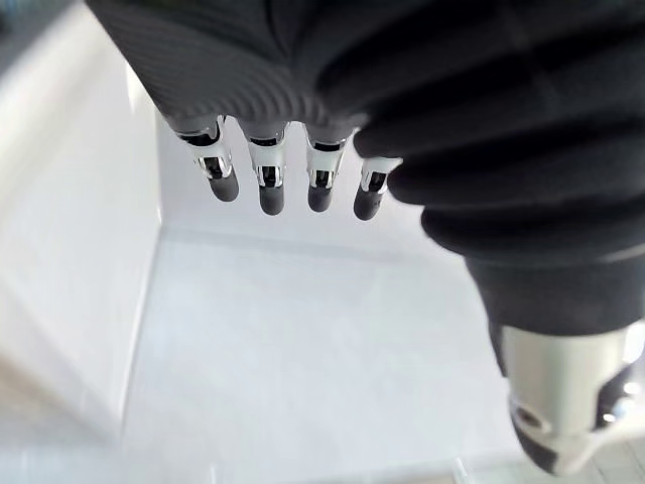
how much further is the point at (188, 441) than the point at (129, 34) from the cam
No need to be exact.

~43 centimetres.

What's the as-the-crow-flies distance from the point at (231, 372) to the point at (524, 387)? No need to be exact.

~56 centimetres.

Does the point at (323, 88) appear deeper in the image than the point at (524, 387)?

No.

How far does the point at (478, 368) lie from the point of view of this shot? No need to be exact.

~79 centimetres.

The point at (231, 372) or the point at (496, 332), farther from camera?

The point at (231, 372).

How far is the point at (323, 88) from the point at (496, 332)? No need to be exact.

~9 centimetres.

